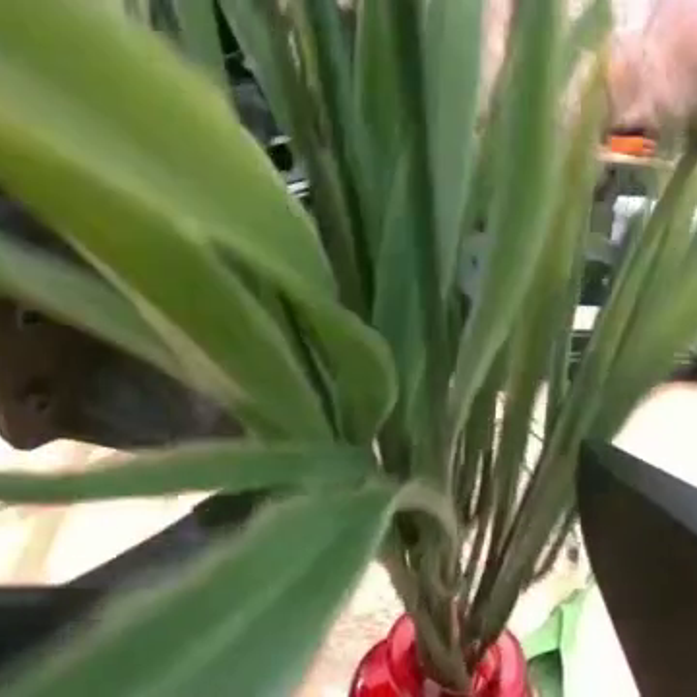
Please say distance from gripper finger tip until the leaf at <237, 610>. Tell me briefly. About 5.5 centimetres from the leaf at <237, 610>.
